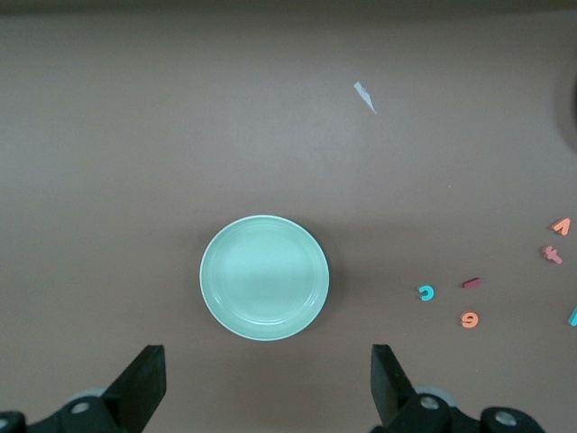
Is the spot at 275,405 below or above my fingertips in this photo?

below

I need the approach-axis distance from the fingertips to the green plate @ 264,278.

38.3cm

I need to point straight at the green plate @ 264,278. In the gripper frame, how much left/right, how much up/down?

left by 3.2cm, down by 6.3cm

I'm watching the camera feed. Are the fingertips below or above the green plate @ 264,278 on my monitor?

below

